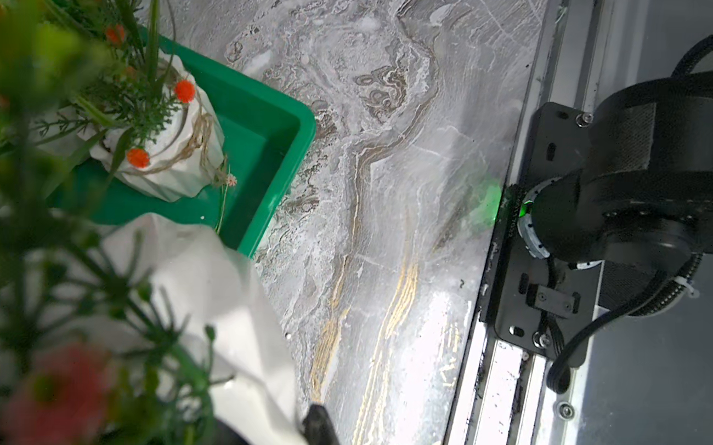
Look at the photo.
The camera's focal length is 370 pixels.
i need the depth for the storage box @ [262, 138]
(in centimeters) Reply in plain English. Roughly 31.3 cm.
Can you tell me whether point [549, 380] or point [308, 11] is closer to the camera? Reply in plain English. Closer: point [549, 380]
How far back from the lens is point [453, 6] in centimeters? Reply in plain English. It's roughly 37.7 cm from the lens.
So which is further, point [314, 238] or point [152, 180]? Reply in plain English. Point [314, 238] lies farther out.
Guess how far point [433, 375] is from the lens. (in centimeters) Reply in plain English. Estimated at 30.3 cm.
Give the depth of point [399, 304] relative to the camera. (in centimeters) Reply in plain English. Somewhere near 30.9 cm.
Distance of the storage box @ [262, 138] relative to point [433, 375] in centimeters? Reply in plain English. Around 22.9 cm.
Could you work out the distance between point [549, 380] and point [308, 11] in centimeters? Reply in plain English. Around 35.8 cm, point to point.
